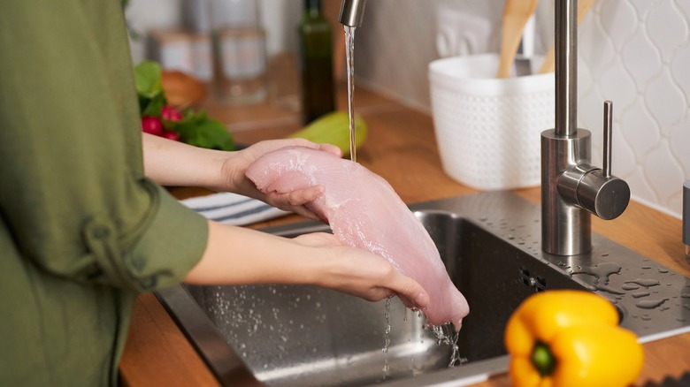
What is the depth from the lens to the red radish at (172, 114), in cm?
155.6
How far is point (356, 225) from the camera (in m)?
1.02
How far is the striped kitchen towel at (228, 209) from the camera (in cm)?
130.6
